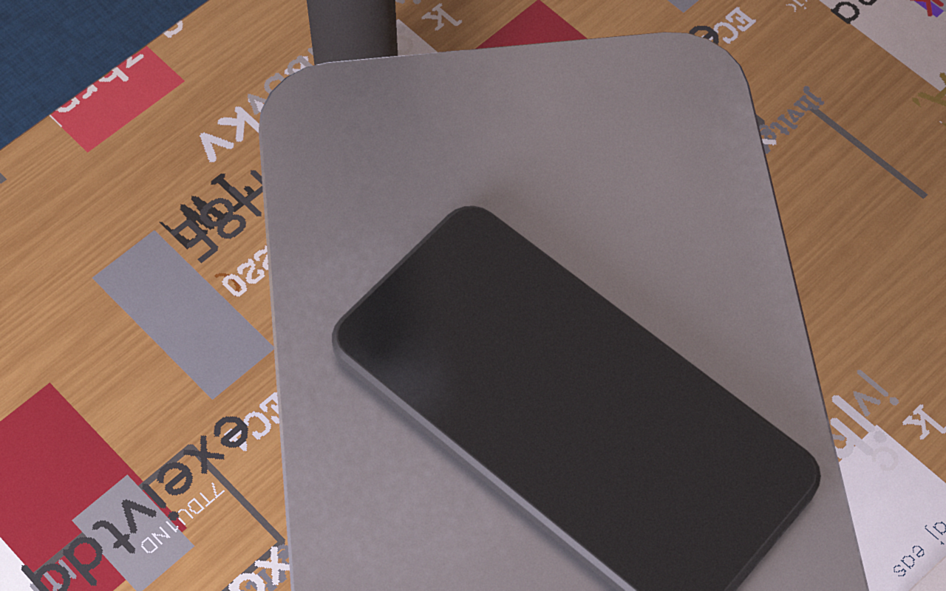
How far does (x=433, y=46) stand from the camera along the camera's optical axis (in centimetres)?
89.7

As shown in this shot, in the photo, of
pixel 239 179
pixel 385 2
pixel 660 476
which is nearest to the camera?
pixel 660 476

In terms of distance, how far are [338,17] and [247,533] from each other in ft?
0.766

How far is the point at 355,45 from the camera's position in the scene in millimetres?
762

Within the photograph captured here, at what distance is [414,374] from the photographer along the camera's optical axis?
51.9 cm

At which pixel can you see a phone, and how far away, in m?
[575,411], 0.513 m

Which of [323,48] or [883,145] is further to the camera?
[883,145]

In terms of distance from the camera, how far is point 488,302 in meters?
0.531

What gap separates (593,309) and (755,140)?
90 mm

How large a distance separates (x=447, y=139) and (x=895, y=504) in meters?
0.325

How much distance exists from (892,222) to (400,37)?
271 millimetres

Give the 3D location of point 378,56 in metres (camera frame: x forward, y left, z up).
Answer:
(0.776, 0.043, 0.109)

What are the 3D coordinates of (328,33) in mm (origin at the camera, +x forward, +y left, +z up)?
(759, 64, 116)

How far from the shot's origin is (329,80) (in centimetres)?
58.0

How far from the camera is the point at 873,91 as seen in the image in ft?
2.907

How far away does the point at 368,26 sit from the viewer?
0.754 meters

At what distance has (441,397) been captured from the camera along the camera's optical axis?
51.5cm
